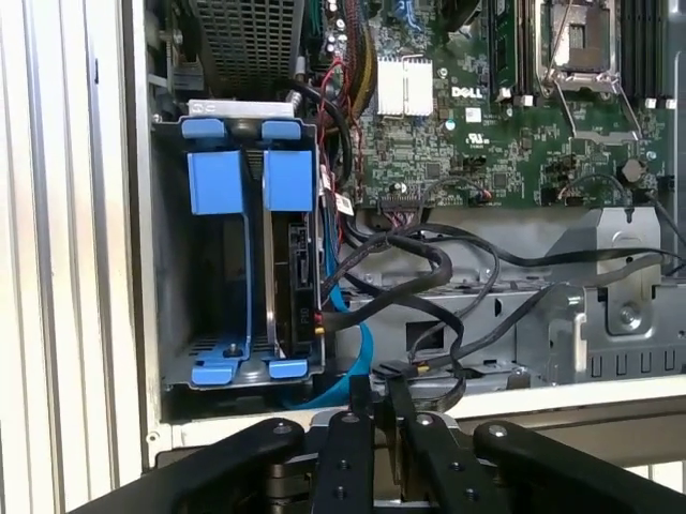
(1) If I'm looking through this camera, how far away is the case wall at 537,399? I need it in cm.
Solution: 19.6cm
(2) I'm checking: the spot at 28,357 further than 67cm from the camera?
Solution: nope
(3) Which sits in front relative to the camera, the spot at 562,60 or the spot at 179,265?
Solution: the spot at 179,265
